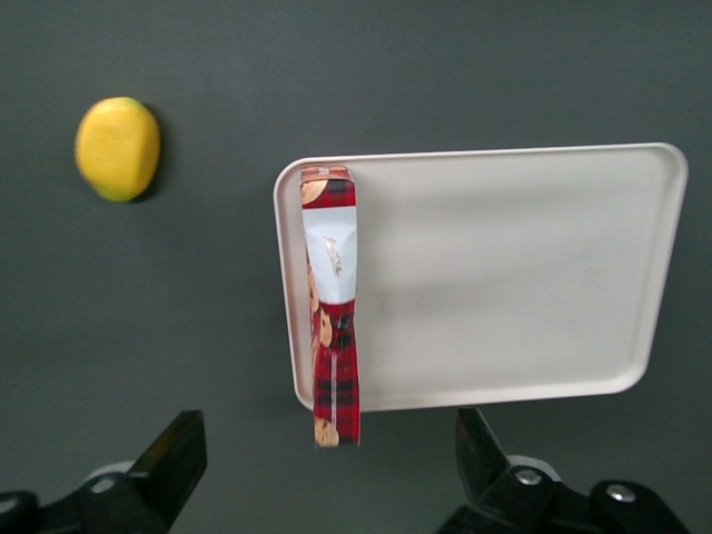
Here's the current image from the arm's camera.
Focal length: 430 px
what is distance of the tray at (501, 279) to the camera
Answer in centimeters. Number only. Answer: 40.8
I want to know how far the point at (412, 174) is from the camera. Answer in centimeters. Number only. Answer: 37.0
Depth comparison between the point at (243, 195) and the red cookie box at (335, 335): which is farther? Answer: point at (243, 195)
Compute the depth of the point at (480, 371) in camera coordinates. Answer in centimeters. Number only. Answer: 43.7
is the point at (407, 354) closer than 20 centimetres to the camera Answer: No
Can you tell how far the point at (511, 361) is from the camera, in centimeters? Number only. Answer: 43.4
